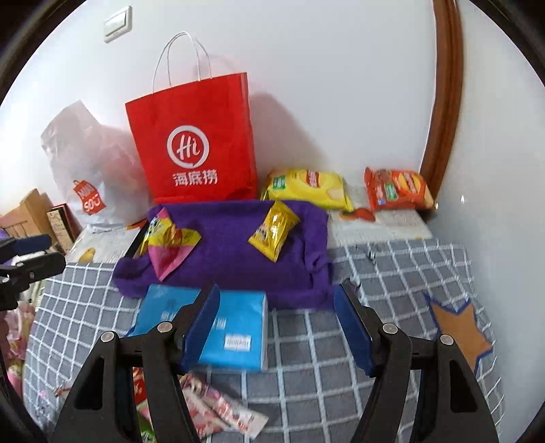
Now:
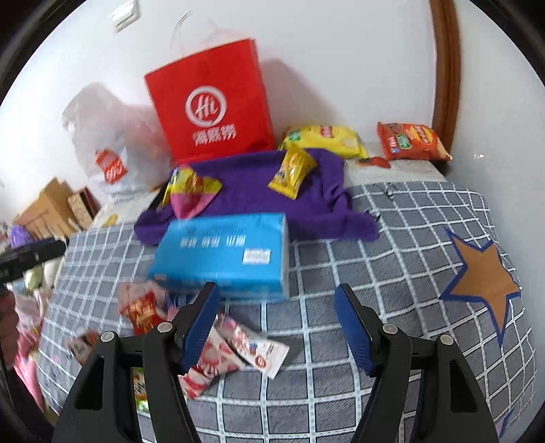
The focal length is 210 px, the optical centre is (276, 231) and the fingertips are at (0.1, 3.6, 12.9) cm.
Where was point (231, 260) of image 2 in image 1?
[212, 343]
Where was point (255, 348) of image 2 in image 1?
[238, 416]
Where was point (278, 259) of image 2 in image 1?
[258, 346]
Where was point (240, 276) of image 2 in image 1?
[222, 359]
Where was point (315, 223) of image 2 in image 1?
[295, 299]
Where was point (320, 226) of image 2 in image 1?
[299, 301]
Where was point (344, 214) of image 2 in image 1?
[325, 290]
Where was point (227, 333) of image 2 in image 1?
[211, 401]
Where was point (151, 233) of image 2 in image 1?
[130, 287]
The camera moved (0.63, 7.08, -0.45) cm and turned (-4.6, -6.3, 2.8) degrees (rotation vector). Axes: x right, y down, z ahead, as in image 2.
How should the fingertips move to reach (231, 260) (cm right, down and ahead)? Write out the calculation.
In image 1: (212, 343)
Lens distortion: too large to triangulate
Estimated depth ~ 19.9 cm
Right of the camera = (x - centre x) * depth / focal length = (231 - 276) * 19.9 / 210 = -4.3 cm
Down from the camera = (y - centre y) * depth / focal length = (260 - 231) * 19.9 / 210 = 2.7 cm
From the fingertips = (right, down, depth) - fingertips = (-4.3, 2.7, 19.9) - (0.1, 3.6, 12.9) = (-4.4, -0.9, 7.0) cm
Would closing now pinch that exact spot? no
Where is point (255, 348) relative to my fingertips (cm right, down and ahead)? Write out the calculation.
In image 1: (238, 416)
Lens distortion: too large to triangulate
Estimated depth ~ 17.2 cm
Right of the camera ~ -1.9 cm
Down from the camera ~ 10.8 cm
From the fingertips = (right, down, depth) - fingertips = (-1.9, 10.8, 17.2) - (0.1, 3.6, 12.9) = (-2.0, 7.2, 4.3) cm
Would closing now pinch that exact spot? no
